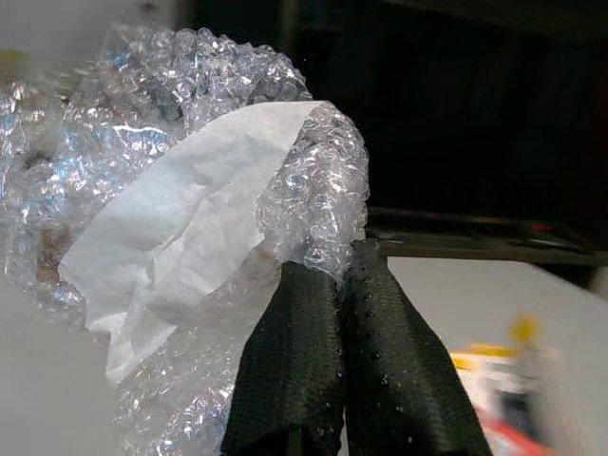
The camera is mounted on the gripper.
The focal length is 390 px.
(1) How far off is the spot at pixel x=47, y=311 from whoever took this picture, in inches?
Solution: 5.4 inches
(2) How far off is the spot at pixel x=268, y=180 from whoever took this picture, in inches?
Solution: 4.2 inches
(3) How far off is the spot at pixel x=192, y=415 from whoever took this picture, in inches?
Solution: 4.1 inches
(4) How far off is the spot at pixel x=161, y=191 from whoever took this picture, in inches?
Solution: 4.5 inches
(5) How far off is the spot at pixel x=344, y=261 from whoever took this picture, in inches?
Solution: 3.3 inches
